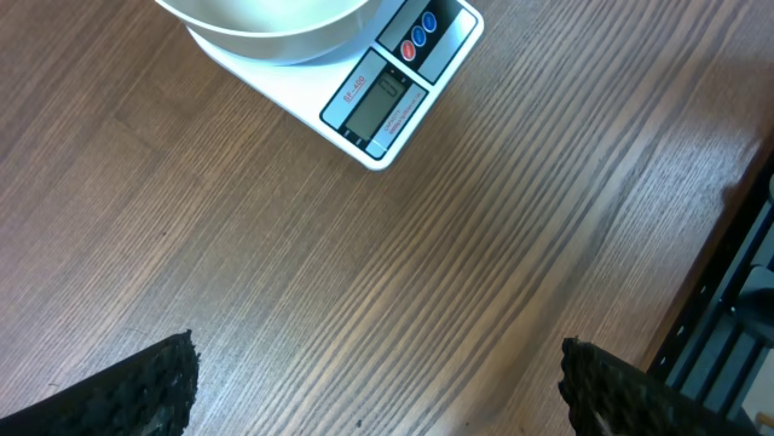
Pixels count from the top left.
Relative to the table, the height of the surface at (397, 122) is 17 millimetres.
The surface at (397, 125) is 16 millimetres above the table.
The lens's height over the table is 298 millimetres.
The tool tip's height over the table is 200 millimetres.
